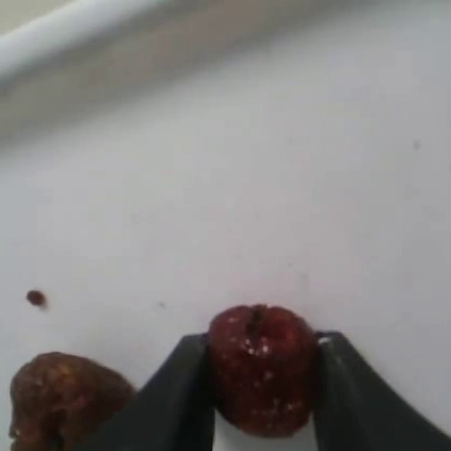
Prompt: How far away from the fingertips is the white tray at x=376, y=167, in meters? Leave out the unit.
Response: 0.052

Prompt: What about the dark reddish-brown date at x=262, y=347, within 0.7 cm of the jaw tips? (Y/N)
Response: N

